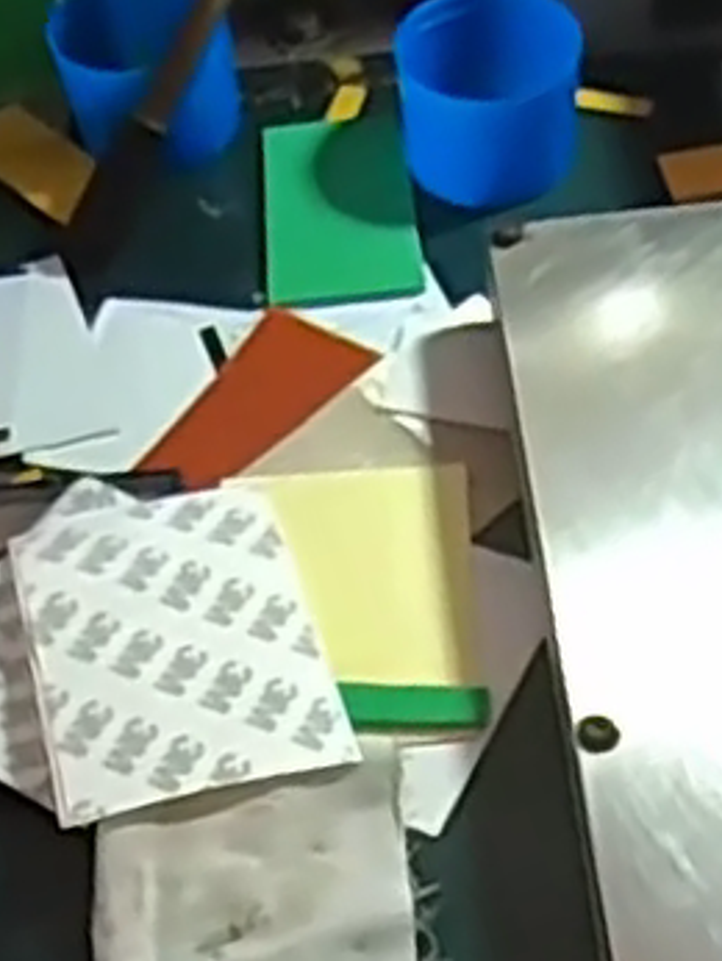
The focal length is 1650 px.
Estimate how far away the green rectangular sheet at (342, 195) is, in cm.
59.8
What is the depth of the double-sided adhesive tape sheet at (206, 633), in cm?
47.2
